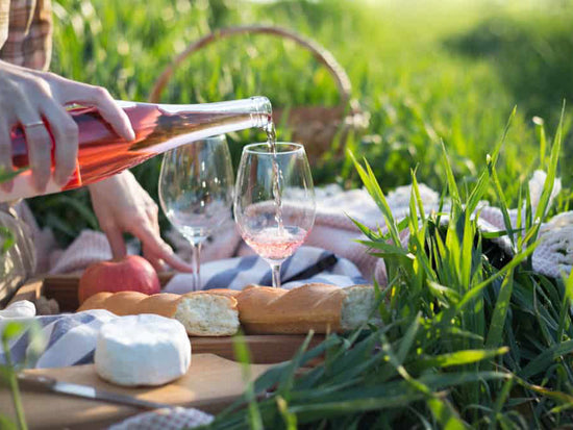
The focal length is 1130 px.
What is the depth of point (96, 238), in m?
1.44
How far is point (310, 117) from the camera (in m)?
2.03
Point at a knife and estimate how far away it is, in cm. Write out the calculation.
Pixel: (84, 391)
Edge pixels: (18, 379), (172, 406)
Size in pixels = √((172 − 18)² + (406 − 379)²) = 156 px
Real size ≈ 12.5 cm
Depth = focal length × real size / size in pixels = 1130 × 12.5 / 156 = 90.5 cm
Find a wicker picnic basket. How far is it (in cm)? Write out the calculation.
Pixel: (299, 118)
Edge pixels: (189, 47), (364, 128)
Size in pixels = √((364 − 189)² + (128 − 47)²) = 193 px
Real size ≈ 32.7 cm
Depth = focal length × real size / size in pixels = 1130 × 32.7 / 193 = 191.5 cm
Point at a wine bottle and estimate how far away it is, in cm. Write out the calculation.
Pixel: (146, 141)
Edge pixels: (0, 191), (269, 101)
Size in pixels = √((269 − 0)² + (191 − 101)²) = 284 px
Real size ≈ 27.7 cm
Depth = focal length × real size / size in pixels = 1130 × 27.7 / 284 = 110.2 cm
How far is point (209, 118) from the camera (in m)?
1.13
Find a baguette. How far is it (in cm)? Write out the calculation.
Pixel: (176, 308)
Edge pixels: (86, 300), (237, 317)
Size in pixels = √((237 − 86)² + (317 − 300)²) = 152 px
Real size ≈ 13.9 cm
Depth = focal length × real size / size in pixels = 1130 × 13.9 / 152 = 103.3 cm
